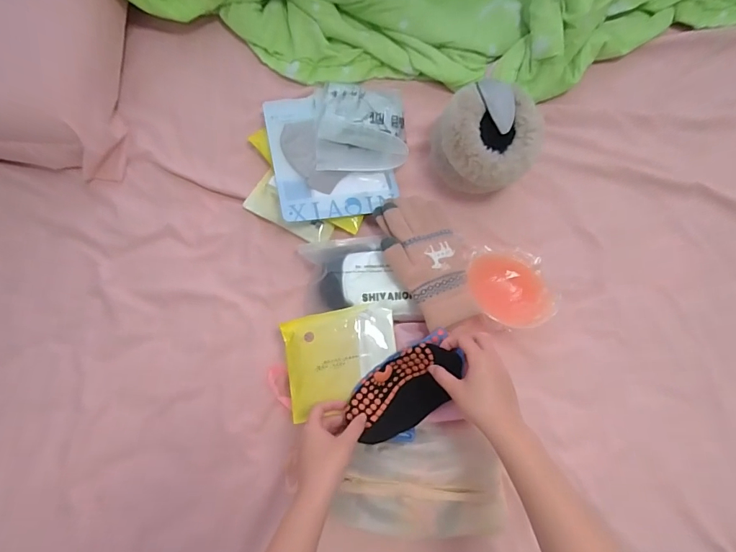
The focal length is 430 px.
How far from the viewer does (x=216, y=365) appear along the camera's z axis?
60.3 centimetres

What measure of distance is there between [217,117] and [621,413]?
29.30 inches

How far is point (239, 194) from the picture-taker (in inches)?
25.65

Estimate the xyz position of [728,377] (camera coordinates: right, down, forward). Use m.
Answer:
(0.519, 0.147, 0.614)

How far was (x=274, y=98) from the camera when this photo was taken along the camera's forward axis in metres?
0.671

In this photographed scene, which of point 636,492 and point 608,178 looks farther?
point 608,178

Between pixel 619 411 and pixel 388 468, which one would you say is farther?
pixel 619 411

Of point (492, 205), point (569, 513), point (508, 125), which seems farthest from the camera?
point (492, 205)

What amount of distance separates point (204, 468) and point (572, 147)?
72.1 centimetres

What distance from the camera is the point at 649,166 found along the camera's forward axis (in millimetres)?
664

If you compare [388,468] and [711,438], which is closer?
[388,468]

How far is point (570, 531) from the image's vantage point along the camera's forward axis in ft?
1.100

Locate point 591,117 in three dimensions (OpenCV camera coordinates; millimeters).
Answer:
(354, -252, 675)

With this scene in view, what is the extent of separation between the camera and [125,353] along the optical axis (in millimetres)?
610

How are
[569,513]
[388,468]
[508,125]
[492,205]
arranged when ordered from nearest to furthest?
1. [569,513]
2. [388,468]
3. [508,125]
4. [492,205]

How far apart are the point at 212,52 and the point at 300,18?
0.502ft

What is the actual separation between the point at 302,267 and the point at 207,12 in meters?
0.446

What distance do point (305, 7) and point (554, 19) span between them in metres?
0.381

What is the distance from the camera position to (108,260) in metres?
0.635

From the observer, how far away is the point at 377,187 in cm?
63.0

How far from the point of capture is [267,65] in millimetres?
684

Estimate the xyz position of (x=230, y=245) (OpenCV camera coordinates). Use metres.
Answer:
(-0.205, -0.046, 0.638)

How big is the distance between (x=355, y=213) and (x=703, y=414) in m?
0.576
